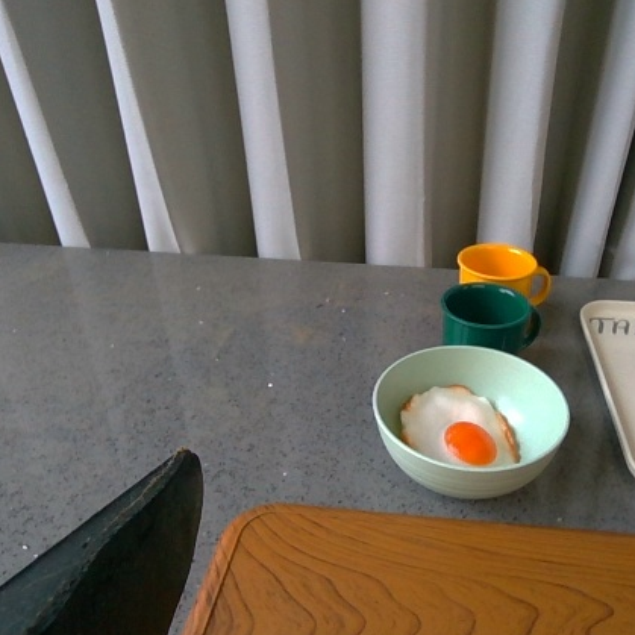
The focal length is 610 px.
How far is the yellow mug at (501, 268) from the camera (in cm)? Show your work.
Actual span ≈ 10.1 cm
Edges: (458, 255), (551, 283)
Span in pixels = sqrt((551 - 458)^2 + (283 - 255)^2) = 97 px
Distance from the camera = focal length * actual span / span in pixels = 610 * 10.1 / 97 = 63.5 cm
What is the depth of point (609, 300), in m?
0.623
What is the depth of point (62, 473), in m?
0.422
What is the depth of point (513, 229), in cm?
67.1
